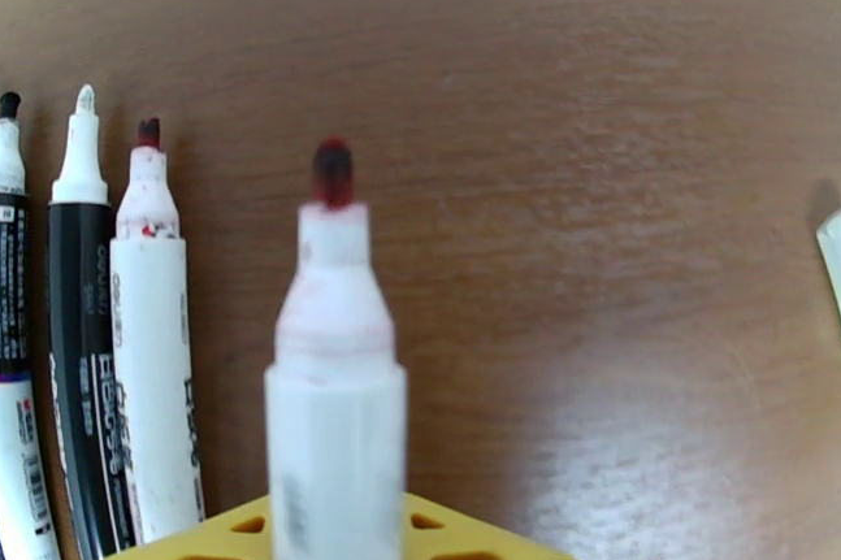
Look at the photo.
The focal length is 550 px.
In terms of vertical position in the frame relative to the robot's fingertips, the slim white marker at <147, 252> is further up.
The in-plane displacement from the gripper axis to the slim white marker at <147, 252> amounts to 1.5 inches to the left and 1.5 inches up.
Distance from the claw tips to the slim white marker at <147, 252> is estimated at 2.4 inches.
